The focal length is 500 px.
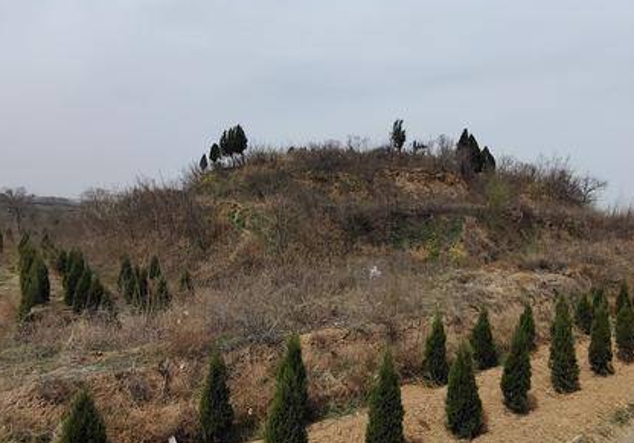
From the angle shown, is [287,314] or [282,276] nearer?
[287,314]

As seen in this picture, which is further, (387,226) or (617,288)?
(387,226)

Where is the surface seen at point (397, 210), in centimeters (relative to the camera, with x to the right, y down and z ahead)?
(326, -44, 2002)

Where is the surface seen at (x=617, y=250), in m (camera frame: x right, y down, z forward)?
(11.83, 1.15, 19.00)

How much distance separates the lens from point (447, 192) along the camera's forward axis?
2429 centimetres

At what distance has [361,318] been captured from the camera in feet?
31.5

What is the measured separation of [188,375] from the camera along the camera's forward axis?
7.41 m

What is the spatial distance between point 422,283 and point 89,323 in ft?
25.0

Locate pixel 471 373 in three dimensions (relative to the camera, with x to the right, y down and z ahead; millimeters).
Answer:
(1982, 1934, 6410)

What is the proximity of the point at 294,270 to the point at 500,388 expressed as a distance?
742cm

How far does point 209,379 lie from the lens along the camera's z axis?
654 centimetres

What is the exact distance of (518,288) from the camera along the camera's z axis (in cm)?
1267

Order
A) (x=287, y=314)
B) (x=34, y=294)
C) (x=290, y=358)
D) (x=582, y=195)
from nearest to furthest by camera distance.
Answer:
(x=290, y=358) → (x=287, y=314) → (x=34, y=294) → (x=582, y=195)

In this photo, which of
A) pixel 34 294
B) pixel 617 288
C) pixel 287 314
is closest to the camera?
pixel 287 314

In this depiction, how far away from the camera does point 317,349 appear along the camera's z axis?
839cm

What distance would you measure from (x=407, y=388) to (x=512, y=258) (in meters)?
11.0

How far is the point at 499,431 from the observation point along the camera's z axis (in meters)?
6.40

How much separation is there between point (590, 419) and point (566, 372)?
1170 mm

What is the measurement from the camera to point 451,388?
6399 millimetres

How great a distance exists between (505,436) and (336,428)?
2125mm

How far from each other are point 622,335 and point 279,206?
12234 mm

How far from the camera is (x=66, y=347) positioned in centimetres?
867

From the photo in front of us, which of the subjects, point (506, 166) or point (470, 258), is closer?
point (470, 258)
